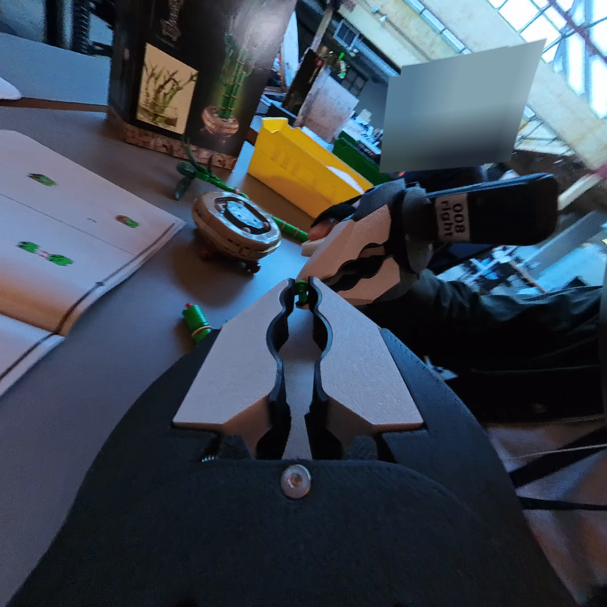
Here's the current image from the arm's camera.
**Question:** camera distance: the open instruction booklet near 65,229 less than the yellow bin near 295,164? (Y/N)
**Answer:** Y

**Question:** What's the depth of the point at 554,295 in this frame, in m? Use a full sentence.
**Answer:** The point at 554,295 is at a depth of 0.359 m.

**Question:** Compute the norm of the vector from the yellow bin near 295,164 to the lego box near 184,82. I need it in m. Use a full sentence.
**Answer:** The distance from the yellow bin near 295,164 to the lego box near 184,82 is 0.220 m.

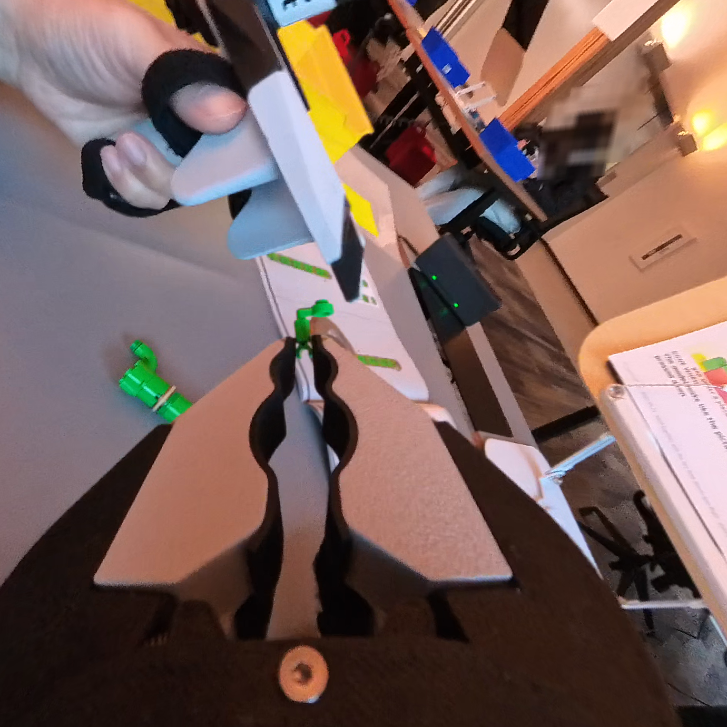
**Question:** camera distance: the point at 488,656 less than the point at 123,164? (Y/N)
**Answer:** Y

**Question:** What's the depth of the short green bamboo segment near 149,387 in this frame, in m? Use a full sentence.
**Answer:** The short green bamboo segment near 149,387 is at a depth of 0.208 m.

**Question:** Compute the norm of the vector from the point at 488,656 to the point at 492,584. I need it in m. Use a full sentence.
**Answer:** The distance from the point at 488,656 to the point at 492,584 is 0.014 m.

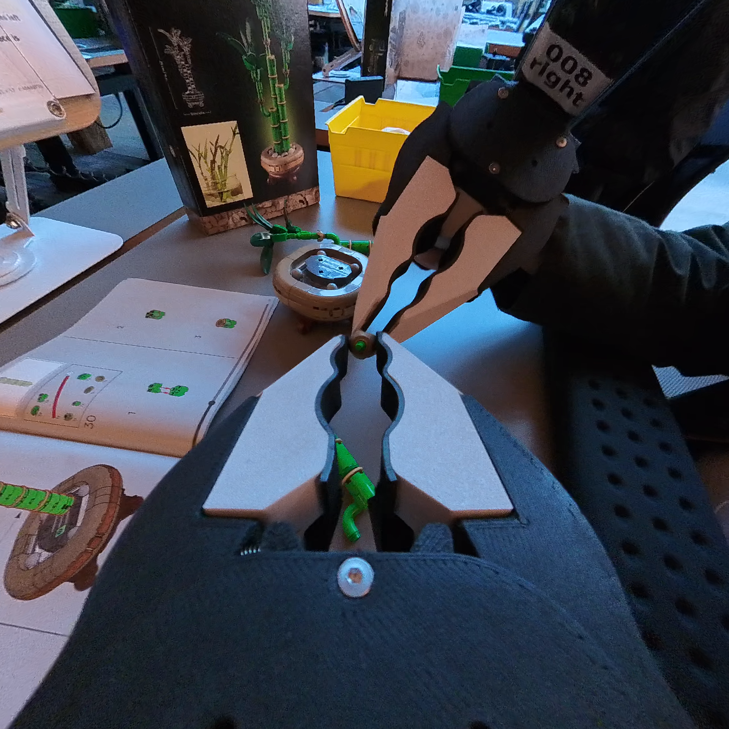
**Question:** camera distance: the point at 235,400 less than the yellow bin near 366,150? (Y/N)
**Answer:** Y

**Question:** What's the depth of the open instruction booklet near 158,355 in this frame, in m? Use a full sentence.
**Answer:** The open instruction booklet near 158,355 is at a depth of 0.277 m.

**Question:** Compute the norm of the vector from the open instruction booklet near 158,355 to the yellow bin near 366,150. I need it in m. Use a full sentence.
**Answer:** The distance from the open instruction booklet near 158,355 to the yellow bin near 366,150 is 0.410 m.

